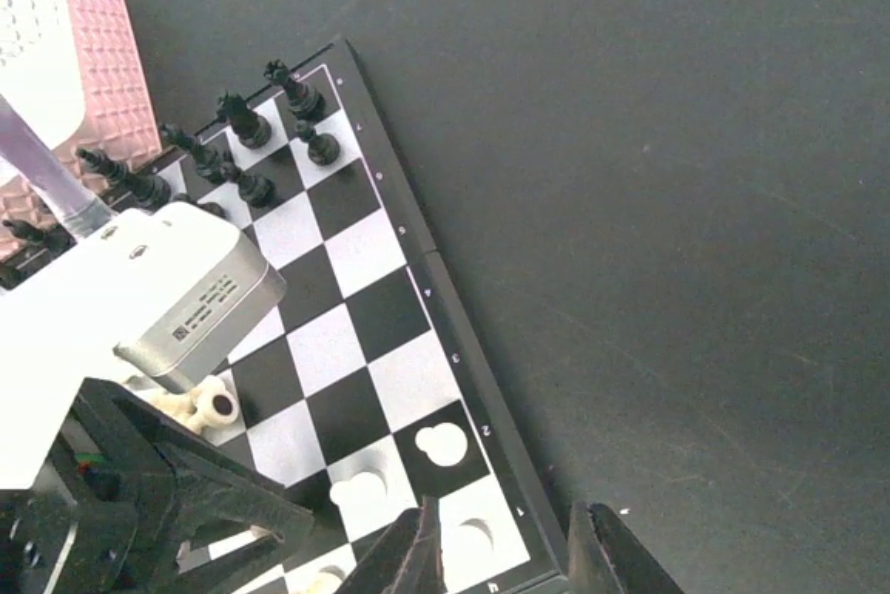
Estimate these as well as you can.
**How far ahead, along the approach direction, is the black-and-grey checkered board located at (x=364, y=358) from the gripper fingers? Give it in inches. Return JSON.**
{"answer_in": 5.9}

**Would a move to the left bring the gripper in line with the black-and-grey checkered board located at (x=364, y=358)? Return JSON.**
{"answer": true}

